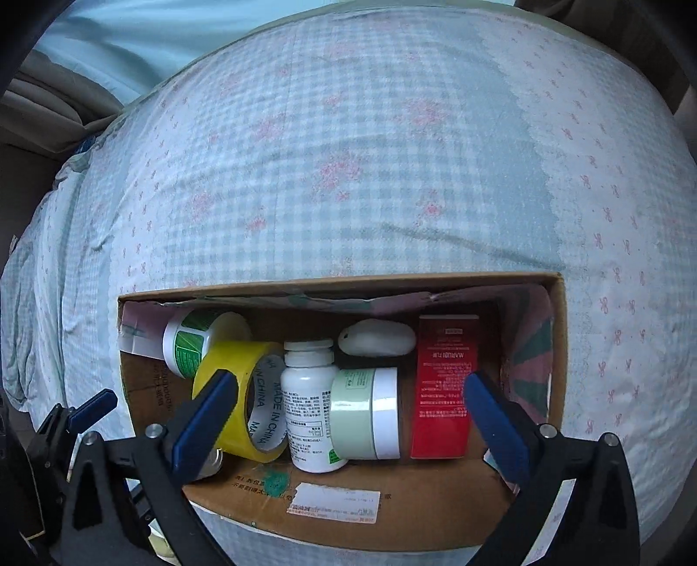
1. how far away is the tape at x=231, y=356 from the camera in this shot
164 mm
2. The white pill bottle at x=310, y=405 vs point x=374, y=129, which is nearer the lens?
the white pill bottle at x=310, y=405
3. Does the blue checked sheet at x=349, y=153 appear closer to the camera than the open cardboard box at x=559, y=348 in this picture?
nope
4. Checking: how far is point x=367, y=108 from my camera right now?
221 mm
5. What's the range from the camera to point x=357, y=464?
195 mm
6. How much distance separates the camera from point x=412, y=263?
206 mm
